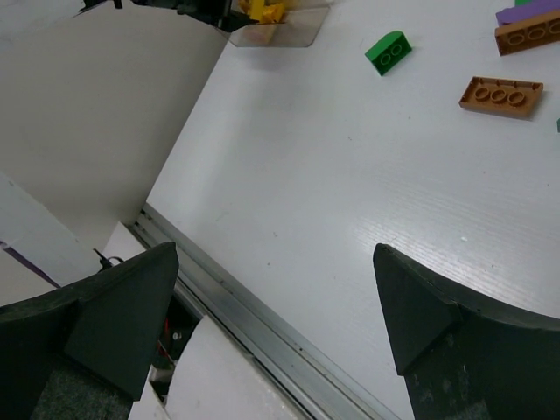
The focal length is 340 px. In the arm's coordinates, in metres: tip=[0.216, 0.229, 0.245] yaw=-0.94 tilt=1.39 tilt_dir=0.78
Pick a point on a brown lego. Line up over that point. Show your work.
Brown lego: pixel (537, 31)
Going straight down, the gripper lands at: (442, 318)
Gap right in the picture ≈ 0.142 m
Gap up in the picture ≈ 0.245 m
Picture right, in the arm's axes = (cos(yaw), sin(yaw)) = (cos(-0.94), sin(-0.94)) = (0.590, -0.808)
Picture up, in the arm's axes = (-sin(yaw), cos(yaw)) = (0.808, 0.590)
Move = gap right × picture right + gap up × picture up = 0.142 × (0.590, -0.808) + 0.245 × (0.808, 0.590) = (0.282, 0.030) m
New position = tip + move = (0.216, 0.229) + (0.282, 0.030) = (0.498, 0.259) m
Length of the move = √(0.282² + 0.030²) = 0.284 m
Lined up already (within 0.02 m)? 0.284 ≥ 0.02, so no
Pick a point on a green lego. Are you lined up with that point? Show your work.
Green lego: pixel (389, 50)
Going straight down, the gripper lands at: (442, 318)
Gap right in the picture ≈ 0.009 m (measured in the arm's xy plane; from this camera angle, the point appears left of the landing spot)
Gap up in the picture ≈ 0.312 m
Picture right, in the arm's axes = (cos(yaw), sin(yaw)) = (cos(-0.94), sin(-0.94)) = (0.590, -0.808)
Picture up, in the arm's axes = (-sin(yaw), cos(yaw)) = (0.808, 0.590)
Move = gap right × picture right + gap up × picture up = 0.009 × (0.590, -0.808) + 0.312 × (0.808, 0.590) = (0.257, 0.177) m
New position = tip + move = (0.216, 0.229) + (0.257, 0.177) = (0.473, 0.406) m
Length of the move = √(0.257² + 0.177²) = 0.312 m
Lined up (within 0.02 m)? 0.312 ≥ 0.02, so no
